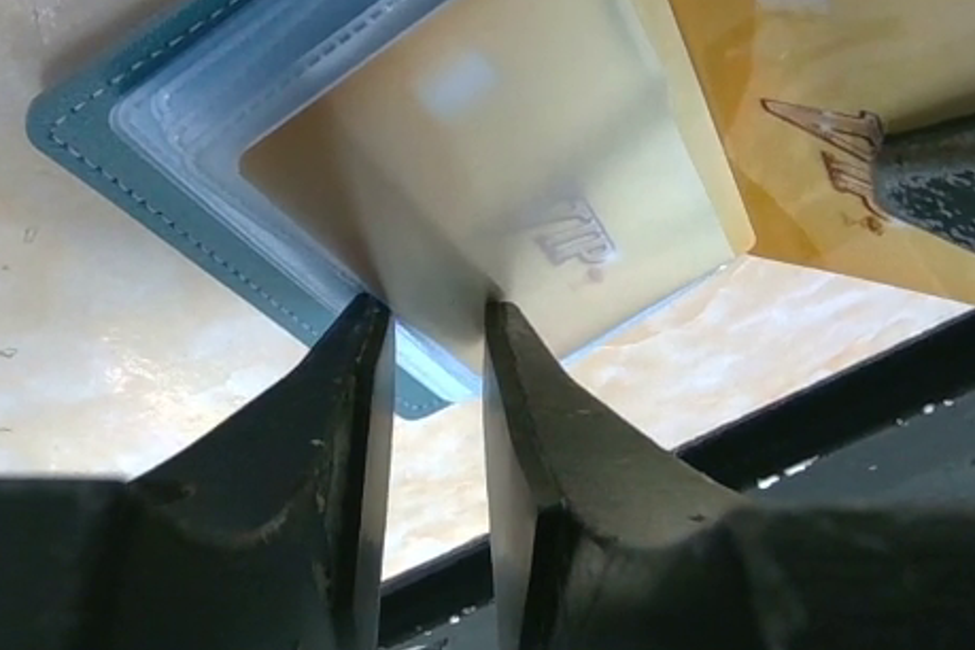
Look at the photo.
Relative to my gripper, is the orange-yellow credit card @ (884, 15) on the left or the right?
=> Right
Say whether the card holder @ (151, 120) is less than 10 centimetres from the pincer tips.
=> Yep
